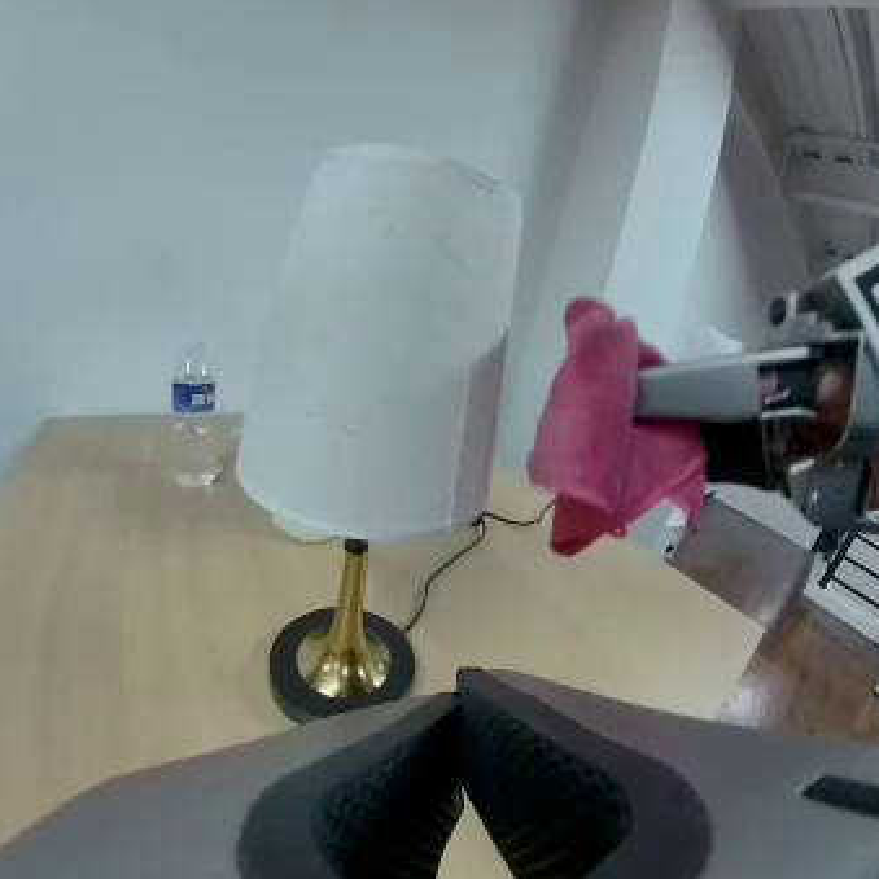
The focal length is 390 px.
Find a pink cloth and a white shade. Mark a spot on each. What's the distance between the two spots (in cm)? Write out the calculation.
Pink cloth: pixel (600, 429), depth ≈ 16.9 cm
White shade: pixel (377, 343), depth ≈ 15.8 cm
Gap across the image ≈ 10.4 cm
Depth gap = 16.9 - 15.8 = 1.1 cm
Straight-line distance = √(gap across the image² + depth gap²) = √(10.4² + 1.1²) = 10.5 cm
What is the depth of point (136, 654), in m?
0.276
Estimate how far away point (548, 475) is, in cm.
17.4
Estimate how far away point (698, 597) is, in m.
0.571
